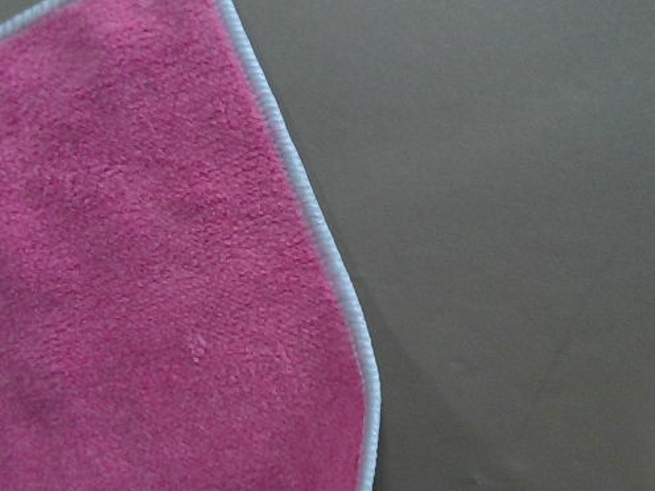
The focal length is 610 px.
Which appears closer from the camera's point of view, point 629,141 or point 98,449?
point 629,141

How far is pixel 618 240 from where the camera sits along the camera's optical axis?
7.34 inches

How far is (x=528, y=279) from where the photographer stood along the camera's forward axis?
0.19 metres

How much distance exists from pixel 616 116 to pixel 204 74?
5.23 inches

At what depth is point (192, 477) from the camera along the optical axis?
204 millimetres

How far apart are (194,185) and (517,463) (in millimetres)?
138

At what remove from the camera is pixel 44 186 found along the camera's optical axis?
21.8cm

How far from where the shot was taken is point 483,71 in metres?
0.20

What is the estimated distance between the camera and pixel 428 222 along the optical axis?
197 millimetres

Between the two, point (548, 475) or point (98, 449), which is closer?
point (548, 475)

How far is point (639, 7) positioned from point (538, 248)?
78 millimetres

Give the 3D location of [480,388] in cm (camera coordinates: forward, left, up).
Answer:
(19.1, -4.8, -4.5)

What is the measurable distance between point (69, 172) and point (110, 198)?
19 mm

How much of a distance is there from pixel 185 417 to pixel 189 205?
0.239ft

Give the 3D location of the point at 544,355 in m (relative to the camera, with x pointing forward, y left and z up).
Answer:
(0.189, -0.067, -0.034)

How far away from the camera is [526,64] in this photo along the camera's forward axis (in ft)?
0.64

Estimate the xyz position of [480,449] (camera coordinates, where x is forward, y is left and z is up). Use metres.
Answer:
(0.191, -0.048, -0.064)

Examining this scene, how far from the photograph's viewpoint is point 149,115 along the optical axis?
0.21m

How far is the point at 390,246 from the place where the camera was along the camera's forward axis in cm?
19.8

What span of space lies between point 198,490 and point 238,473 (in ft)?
0.05

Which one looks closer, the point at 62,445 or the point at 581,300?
the point at 581,300
